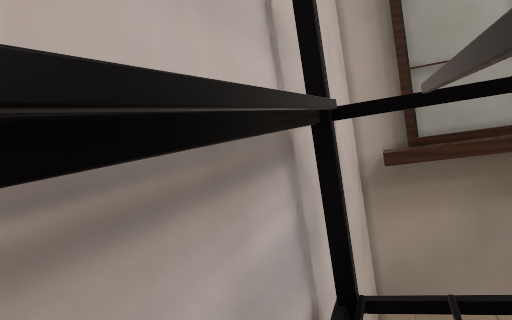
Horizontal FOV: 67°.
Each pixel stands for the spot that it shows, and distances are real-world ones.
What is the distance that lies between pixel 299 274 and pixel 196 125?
1.942 feet

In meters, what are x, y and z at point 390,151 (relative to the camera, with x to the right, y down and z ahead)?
(0.709, -0.045, 2.053)

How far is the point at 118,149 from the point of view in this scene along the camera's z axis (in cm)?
21.5

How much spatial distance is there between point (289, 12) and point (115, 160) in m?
0.933

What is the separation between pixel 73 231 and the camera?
279 millimetres

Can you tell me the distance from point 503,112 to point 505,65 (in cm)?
23.3

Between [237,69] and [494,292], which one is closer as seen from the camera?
[237,69]

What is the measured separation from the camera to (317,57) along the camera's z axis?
0.800 metres

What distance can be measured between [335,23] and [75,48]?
6.424 feet

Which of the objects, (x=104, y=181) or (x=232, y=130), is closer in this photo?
(x=104, y=181)

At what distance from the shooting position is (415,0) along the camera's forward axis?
2.039m

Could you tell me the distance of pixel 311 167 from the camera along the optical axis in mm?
1055

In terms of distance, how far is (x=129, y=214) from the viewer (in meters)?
0.337

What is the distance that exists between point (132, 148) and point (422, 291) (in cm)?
238.8

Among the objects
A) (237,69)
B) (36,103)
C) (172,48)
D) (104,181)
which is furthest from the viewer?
(237,69)

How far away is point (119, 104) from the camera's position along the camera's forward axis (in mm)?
165

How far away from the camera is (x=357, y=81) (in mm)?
2215

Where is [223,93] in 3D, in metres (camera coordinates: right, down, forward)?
(-0.022, -0.046, 0.269)

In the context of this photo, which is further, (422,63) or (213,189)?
(422,63)

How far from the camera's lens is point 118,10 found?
35.8 centimetres

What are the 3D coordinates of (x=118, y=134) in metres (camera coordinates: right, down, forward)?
(-0.076, -0.014, 0.216)

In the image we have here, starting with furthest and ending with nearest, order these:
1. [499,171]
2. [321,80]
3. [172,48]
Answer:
[499,171] > [321,80] > [172,48]

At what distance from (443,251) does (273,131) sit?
2046 mm
